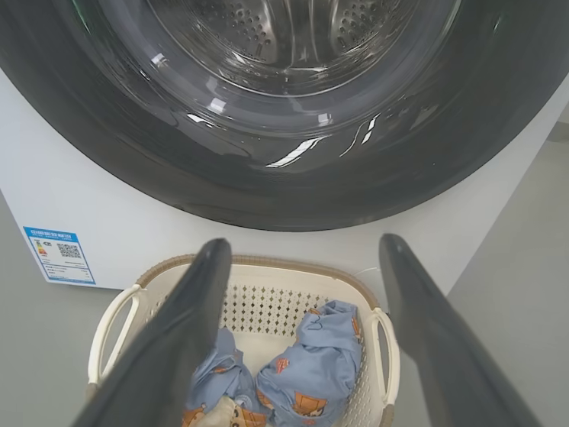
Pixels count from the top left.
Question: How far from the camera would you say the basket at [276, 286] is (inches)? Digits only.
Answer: 19.2

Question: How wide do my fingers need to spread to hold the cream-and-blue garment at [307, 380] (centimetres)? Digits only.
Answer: 8.4

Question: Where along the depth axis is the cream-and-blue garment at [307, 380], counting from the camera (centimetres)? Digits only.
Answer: 40.4

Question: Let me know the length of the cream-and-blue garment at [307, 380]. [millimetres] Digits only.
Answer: 150

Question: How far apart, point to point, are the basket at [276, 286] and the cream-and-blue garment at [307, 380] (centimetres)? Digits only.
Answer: 12.2

